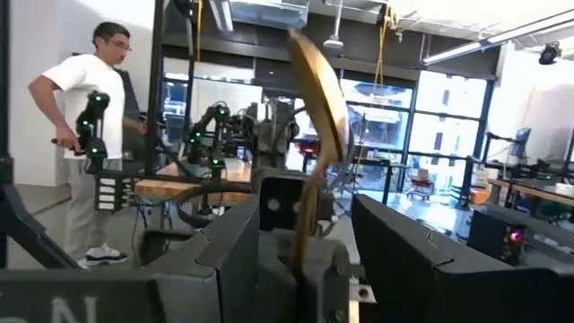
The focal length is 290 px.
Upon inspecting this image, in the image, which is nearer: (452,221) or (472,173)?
(452,221)

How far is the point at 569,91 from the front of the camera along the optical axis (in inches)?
148.79

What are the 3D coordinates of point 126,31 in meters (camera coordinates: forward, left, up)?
(1.756, 0.961, 0.772)

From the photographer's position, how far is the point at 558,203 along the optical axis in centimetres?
283.9

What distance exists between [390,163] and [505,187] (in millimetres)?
1783

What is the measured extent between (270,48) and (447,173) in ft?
11.649

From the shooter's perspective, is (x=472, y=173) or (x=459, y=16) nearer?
(x=459, y=16)

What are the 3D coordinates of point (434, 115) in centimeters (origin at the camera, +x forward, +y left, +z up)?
(479.9, -247.1, 72.3)

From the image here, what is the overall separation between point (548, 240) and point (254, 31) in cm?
448.9

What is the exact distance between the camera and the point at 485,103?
15.579 feet

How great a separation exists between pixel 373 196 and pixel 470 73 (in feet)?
8.439

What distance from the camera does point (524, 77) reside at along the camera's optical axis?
4369mm

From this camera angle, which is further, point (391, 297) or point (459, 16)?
point (459, 16)

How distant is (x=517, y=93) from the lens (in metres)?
4.377

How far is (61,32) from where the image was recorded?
3.486 meters

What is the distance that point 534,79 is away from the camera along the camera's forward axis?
4330mm

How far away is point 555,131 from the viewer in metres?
3.879
